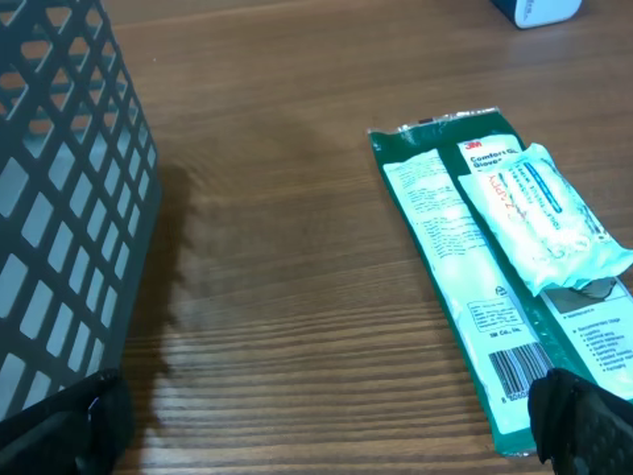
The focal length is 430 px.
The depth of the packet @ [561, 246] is 30 centimetres.
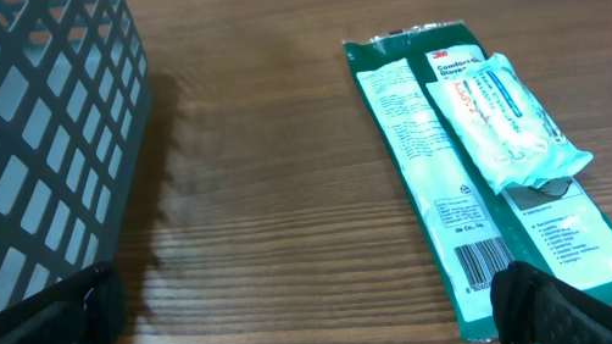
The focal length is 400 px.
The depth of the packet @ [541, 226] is 28 centimetres.
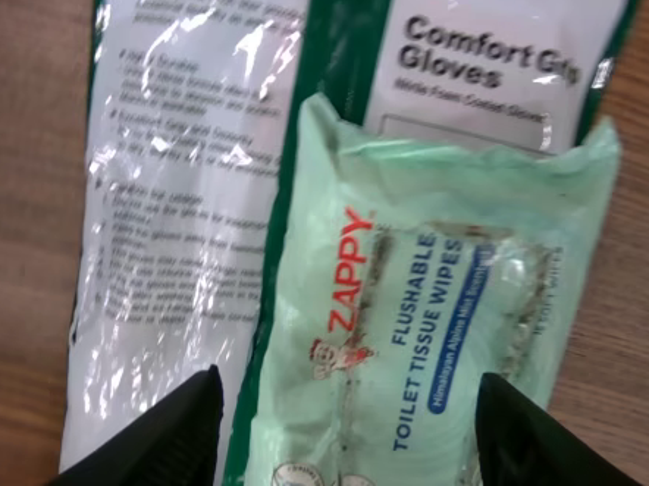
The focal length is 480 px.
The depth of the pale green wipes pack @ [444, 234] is 11 centimetres.
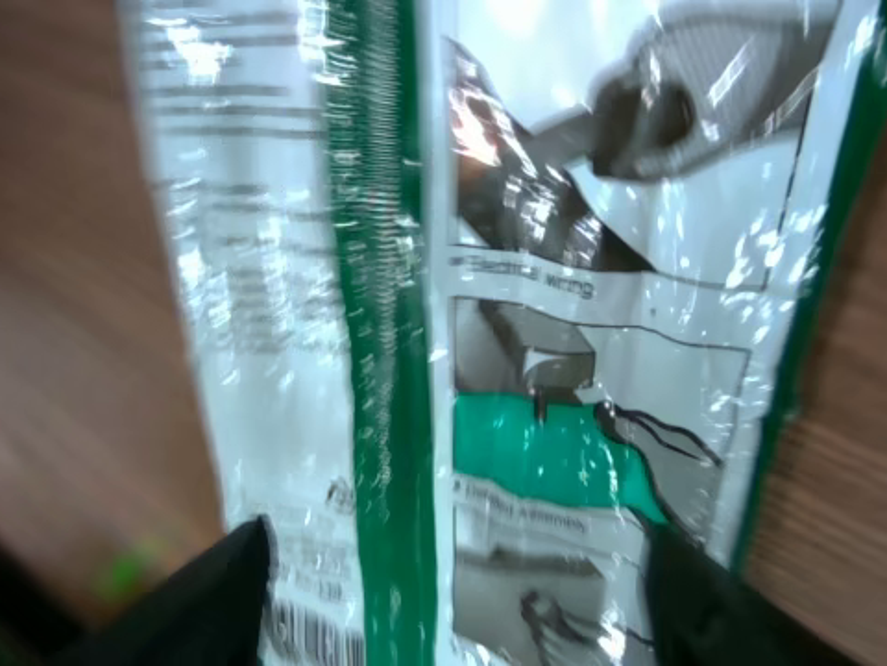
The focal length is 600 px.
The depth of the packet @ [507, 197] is 10 centimetres.
